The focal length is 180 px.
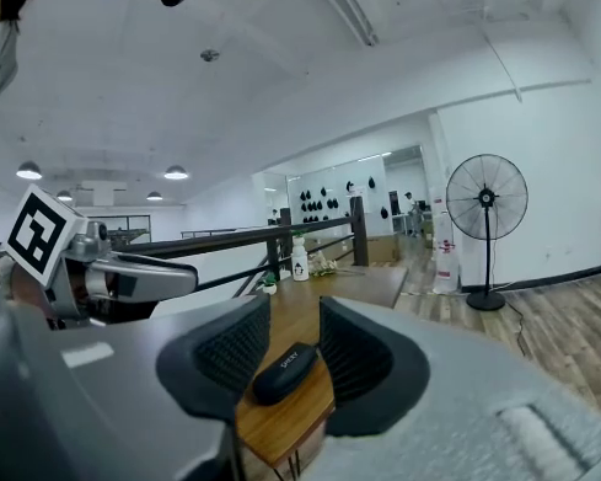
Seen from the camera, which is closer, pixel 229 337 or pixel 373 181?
pixel 229 337

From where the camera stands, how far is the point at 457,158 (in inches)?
60.96

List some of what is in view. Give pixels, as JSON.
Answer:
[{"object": "table", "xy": [282, 427]}, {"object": "glasses case", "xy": [284, 372]}]

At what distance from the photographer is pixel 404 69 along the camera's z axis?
1.54 metres

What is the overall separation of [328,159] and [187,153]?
142.17 inches

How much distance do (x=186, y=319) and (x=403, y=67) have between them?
2.92 m

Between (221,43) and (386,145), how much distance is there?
11.177ft

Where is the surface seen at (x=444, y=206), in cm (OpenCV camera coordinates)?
(221.6, -44.9, 243.4)

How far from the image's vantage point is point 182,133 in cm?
315.8

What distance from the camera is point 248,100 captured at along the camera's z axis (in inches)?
108.31

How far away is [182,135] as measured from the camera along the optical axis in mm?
3240

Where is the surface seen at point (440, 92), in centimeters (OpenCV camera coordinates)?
(162.9, -158.2, 140.3)

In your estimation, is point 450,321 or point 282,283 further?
point 450,321

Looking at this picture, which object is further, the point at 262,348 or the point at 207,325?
the point at 262,348

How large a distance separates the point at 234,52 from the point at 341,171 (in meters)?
3.21

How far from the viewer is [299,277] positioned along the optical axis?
98.7 centimetres

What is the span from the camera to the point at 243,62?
1.88m

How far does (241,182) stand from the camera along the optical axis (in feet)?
12.60
